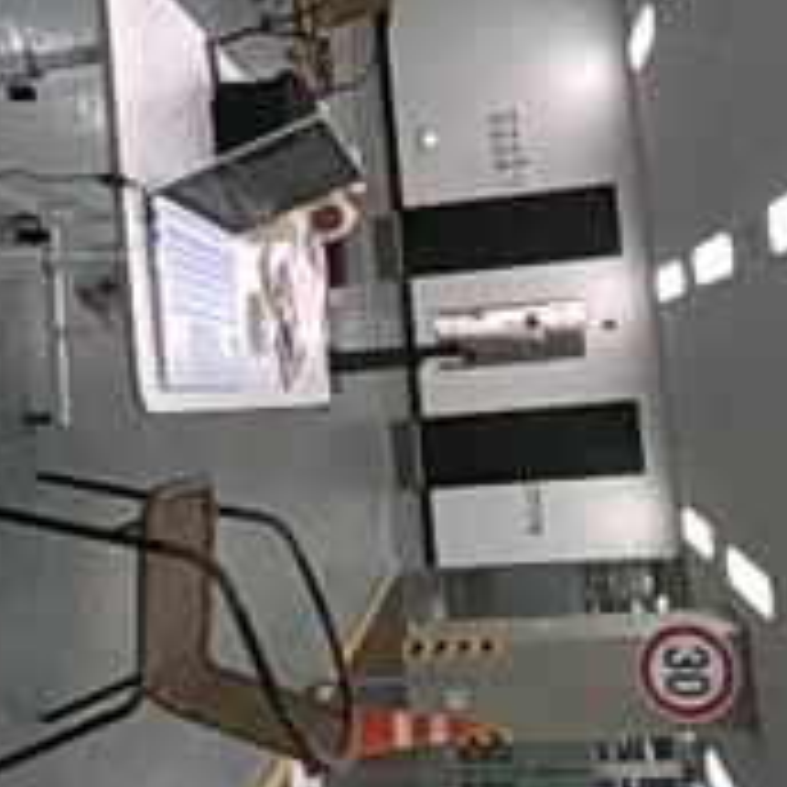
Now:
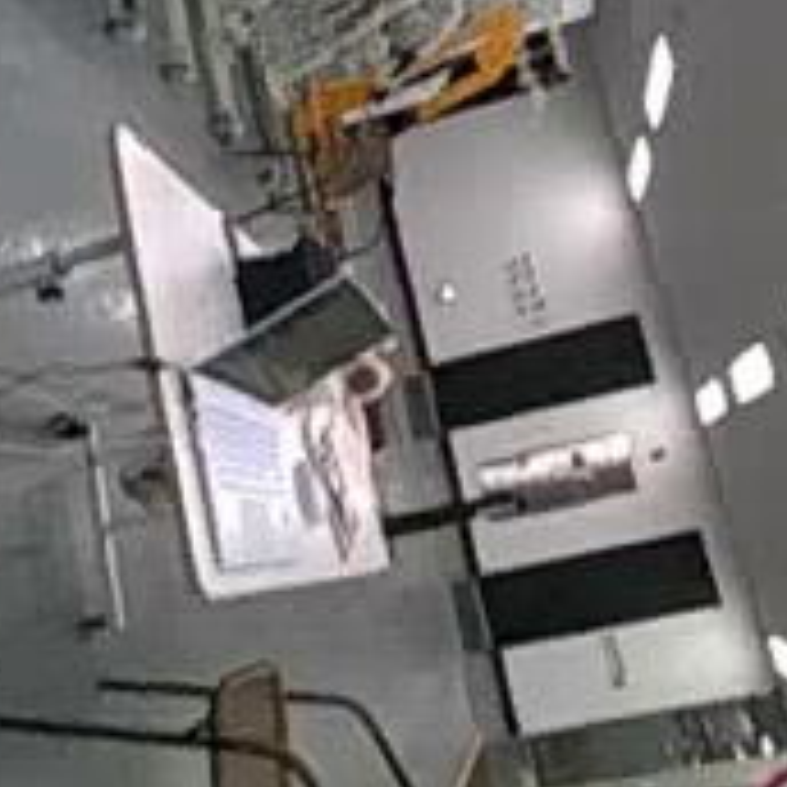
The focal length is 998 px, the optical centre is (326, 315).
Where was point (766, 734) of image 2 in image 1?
[663, 593]
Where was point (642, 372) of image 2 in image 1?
[609, 244]
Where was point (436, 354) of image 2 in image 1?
[409, 198]
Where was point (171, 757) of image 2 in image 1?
[100, 550]
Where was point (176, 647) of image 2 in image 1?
[115, 451]
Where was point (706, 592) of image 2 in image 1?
[632, 459]
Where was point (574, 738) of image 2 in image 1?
[486, 576]
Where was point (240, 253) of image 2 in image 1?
[220, 77]
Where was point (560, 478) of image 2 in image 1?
[512, 335]
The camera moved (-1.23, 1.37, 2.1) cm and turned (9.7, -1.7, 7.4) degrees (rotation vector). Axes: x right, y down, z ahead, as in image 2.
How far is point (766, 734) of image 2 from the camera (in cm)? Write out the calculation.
Match in image 1: (663, 593)
Lens distortion: small
Without the rotation = (663, 593) rotated by (-9.7, 1.7, -7.4) degrees = (765, 737)
Parallax in y = 737 - 734 = 3 px, too small to triangulate
Depth by eye: about 821.0 cm
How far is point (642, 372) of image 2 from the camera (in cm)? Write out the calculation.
Match in image 1: (609, 244)
Lens distortion: small
Without the rotation = (609, 244) rotated by (-9.7, 1.7, -7.4) degrees = (640, 375)
Parallax in y = 375 - 372 = 3 px, too small to triangulate
Depth by eye: about 836.2 cm
